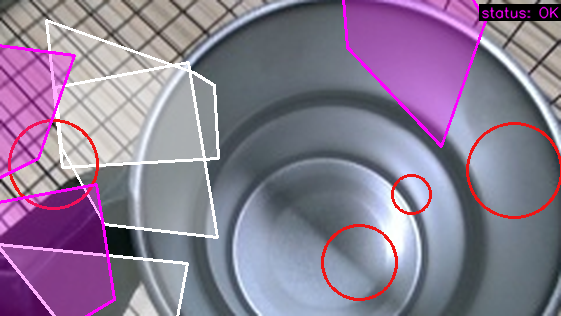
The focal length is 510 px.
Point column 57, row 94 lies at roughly 197 mm from the camera.
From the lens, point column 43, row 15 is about 207 mm away.
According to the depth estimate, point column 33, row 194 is 185 mm from the camera.
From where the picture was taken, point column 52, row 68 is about 201 mm away.
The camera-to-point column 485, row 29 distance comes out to 200 mm.
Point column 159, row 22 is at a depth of 206 mm.
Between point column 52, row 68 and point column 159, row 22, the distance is 46 mm.
